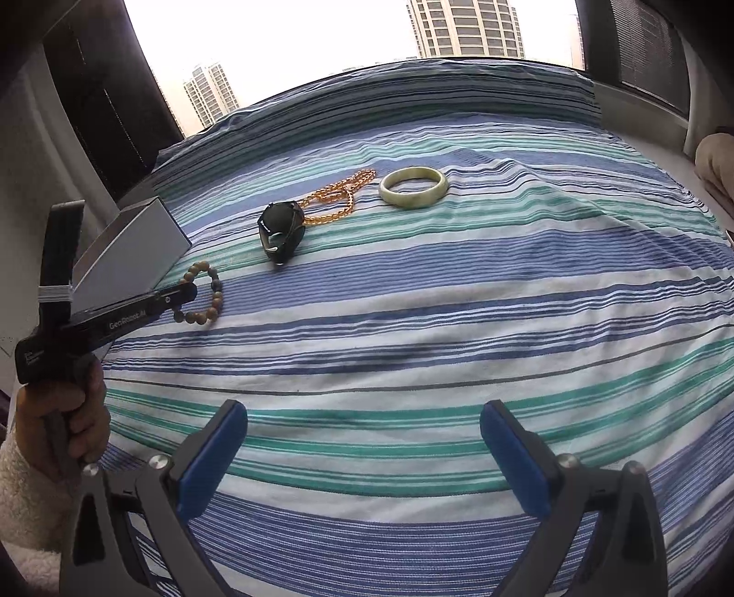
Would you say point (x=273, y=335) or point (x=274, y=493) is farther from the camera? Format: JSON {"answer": "point (x=273, y=335)"}
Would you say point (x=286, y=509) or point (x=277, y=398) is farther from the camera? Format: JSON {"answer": "point (x=277, y=398)"}
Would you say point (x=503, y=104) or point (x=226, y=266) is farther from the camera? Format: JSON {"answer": "point (x=503, y=104)"}
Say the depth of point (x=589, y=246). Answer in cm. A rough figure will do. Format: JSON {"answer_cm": 18}
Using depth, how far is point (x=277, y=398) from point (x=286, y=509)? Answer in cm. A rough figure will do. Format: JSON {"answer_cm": 7}
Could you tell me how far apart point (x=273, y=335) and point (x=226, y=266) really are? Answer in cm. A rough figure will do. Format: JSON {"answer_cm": 14}
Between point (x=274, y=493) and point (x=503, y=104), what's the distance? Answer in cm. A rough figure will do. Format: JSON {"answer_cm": 71}
